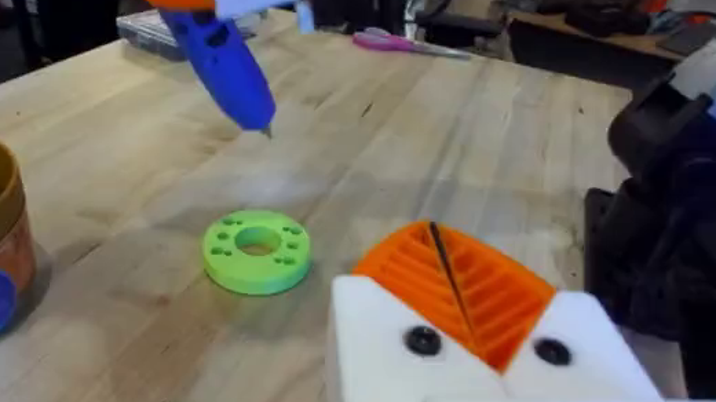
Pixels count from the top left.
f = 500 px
Width of the lime disc at pixel x=256, y=242 please.
=> Approx. 8.4 cm
What is the distance between the camera and the lime disc at pixel x=256, y=242?
=> Approx. 42.9 cm
